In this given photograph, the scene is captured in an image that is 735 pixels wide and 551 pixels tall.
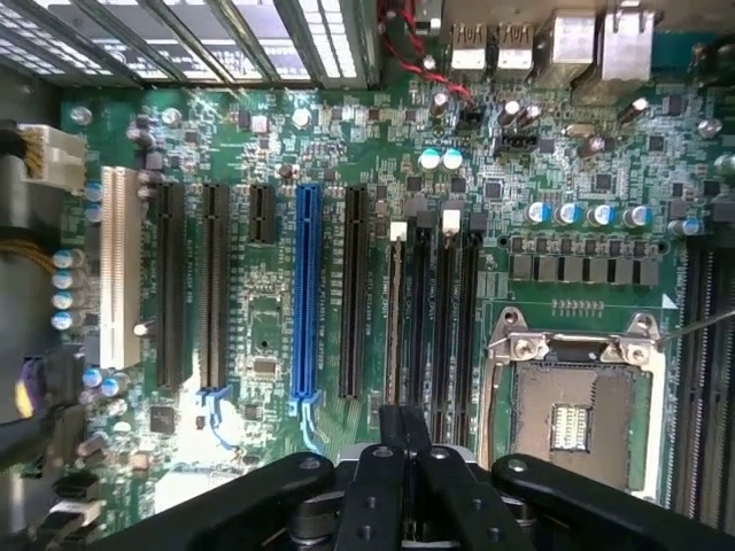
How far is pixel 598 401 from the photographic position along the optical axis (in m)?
0.192

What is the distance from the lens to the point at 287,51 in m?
0.163

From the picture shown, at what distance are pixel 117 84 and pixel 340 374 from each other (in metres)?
0.160

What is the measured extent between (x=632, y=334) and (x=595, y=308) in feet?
0.063

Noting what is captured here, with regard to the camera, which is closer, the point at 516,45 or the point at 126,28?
the point at 126,28

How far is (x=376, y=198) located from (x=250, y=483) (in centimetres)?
13.2

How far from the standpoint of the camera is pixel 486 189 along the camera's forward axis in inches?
7.54

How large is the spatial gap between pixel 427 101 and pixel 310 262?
85 millimetres

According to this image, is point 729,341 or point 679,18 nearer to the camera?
point 679,18

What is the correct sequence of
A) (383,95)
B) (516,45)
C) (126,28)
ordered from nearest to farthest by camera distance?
(126,28) → (516,45) → (383,95)

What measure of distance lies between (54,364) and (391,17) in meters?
0.194

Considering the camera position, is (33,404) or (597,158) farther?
(597,158)

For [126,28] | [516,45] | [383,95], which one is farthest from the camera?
[383,95]

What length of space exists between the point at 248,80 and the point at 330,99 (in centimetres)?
3.5

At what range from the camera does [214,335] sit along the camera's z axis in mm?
198

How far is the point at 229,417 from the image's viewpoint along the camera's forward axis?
0.205m

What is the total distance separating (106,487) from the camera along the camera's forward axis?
21.0 centimetres

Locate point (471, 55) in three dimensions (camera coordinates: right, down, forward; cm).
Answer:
(4.1, -8.8, 17.5)

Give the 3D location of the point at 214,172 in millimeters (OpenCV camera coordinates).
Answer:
(-68, -48, 200)

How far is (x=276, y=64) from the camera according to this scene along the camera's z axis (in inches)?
6.93

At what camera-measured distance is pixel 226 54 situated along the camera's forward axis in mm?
168

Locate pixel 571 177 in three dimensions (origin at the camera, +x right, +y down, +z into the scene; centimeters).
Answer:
(8.6, -4.3, 18.9)

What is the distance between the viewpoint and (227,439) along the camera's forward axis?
0.673 ft
